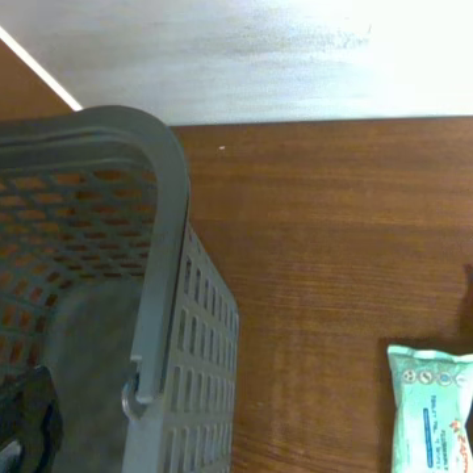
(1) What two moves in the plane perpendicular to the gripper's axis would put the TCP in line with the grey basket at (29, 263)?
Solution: The in-plane displacement from the gripper axis to the grey basket at (29, 263) amounts to 25.7 cm left and 15.2 cm down.
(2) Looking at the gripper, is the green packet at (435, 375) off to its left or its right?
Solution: That's right.
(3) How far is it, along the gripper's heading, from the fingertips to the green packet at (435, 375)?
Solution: About 22.9 cm.
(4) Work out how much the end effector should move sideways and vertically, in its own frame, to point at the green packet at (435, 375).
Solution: Move the gripper 15.5 cm right and 21.7 cm down.
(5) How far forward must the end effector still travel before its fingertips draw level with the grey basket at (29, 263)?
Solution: Roughly 32.3 cm ahead of the tips.
